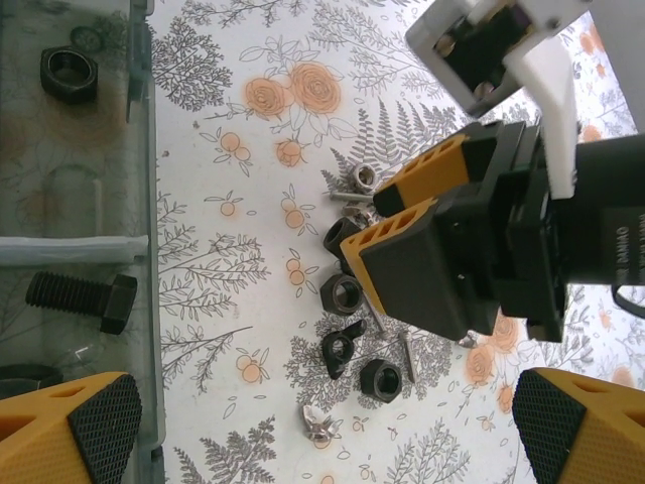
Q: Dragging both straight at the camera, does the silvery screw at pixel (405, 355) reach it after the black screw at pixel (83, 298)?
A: Yes
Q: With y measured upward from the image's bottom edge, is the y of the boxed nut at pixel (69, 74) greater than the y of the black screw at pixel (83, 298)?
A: Yes
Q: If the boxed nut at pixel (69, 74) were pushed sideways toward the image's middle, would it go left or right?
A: Right
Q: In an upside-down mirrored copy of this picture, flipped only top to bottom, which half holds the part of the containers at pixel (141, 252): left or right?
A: Left
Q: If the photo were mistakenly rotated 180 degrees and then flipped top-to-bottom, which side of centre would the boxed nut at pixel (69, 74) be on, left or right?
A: Right
